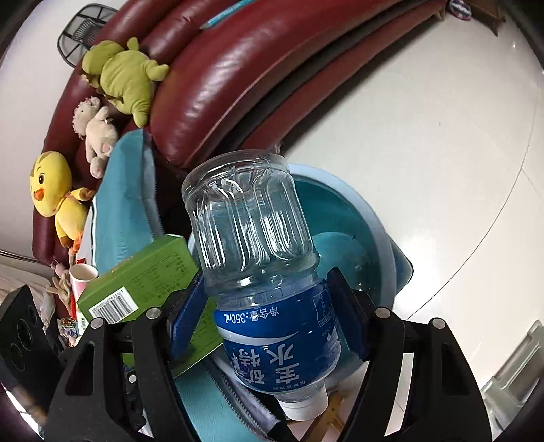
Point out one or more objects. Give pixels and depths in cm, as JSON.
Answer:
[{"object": "round teal bin", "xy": [381, 245], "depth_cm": 13.7}, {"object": "dark red sofa", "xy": [238, 68], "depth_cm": 36.8}]

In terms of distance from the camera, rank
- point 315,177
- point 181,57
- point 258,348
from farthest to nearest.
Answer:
point 181,57 → point 315,177 → point 258,348

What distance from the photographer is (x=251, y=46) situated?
0.35 metres

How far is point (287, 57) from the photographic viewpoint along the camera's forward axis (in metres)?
0.38

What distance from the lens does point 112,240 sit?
0.25 metres

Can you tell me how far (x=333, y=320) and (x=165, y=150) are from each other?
49.3cm

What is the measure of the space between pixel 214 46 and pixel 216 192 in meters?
0.55

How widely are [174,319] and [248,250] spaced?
0.05m

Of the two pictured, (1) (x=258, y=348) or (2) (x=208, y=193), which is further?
(2) (x=208, y=193)

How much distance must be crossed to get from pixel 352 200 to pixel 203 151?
0.41 metres

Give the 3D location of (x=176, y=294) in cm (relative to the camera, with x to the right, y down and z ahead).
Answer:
(-4.6, 3.7, 9.2)

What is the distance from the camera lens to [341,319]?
0.09 m

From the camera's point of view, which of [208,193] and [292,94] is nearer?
[208,193]

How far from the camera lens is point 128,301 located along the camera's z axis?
11.0 centimetres

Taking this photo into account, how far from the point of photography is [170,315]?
0.07 meters

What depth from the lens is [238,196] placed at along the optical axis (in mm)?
101

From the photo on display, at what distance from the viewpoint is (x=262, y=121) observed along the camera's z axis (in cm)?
51.2

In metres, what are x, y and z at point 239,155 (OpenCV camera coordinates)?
(-0.015, -0.034, 0.105)
